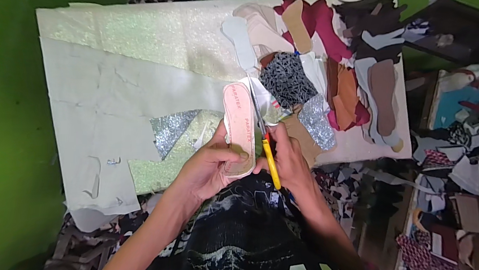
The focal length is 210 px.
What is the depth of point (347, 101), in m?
0.72
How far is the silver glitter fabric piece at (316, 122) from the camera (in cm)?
70.8
